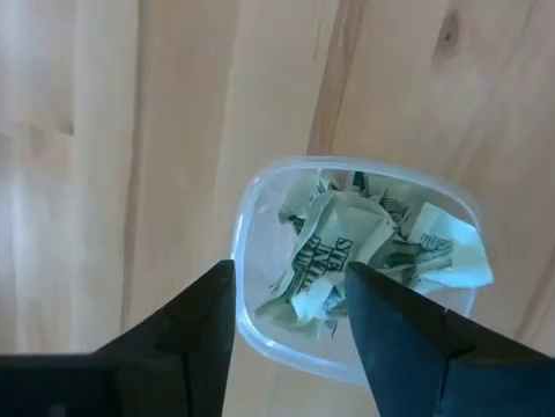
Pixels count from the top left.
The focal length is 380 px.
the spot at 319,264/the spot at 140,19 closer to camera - The spot at 319,264.
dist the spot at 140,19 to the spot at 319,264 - 14.6 centimetres.
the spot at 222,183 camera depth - 19.4 centimetres.
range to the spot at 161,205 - 20.4 centimetres.
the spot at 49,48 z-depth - 19.3 centimetres.
